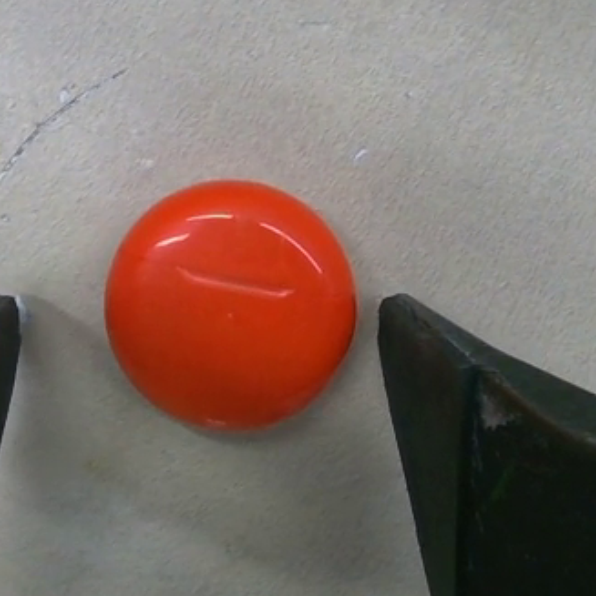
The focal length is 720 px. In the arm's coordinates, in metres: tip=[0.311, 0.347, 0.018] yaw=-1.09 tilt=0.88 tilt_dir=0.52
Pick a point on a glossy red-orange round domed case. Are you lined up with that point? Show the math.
Glossy red-orange round domed case: at (230, 305)
Going straight down, the gripper lands at: (197, 311)
Error right in the image: about 0.007 m
Error up in the image: about 0.002 m
Image right, in the arm's axes = (cos(yaw), sin(yaw)) = (cos(-1.09), sin(-1.09)) = (0.462, -0.887)
Image up, in the arm's axes = (-sin(yaw), cos(yaw)) = (0.887, 0.462)
Move = error right * image right + error up * image up = 0.007 * (0.462, -0.887) + 0.002 * (0.887, 0.462) = (0.005, -0.005) m
Goal = tip + move = (0.311, 0.347) + (0.005, -0.005) = (0.316, 0.342) m
Length of the move = sqrt(0.005^2 + (-0.005)^2) = 0.007 m
Lined up (within 0.02 m)? 0.007 < 0.02, so yes
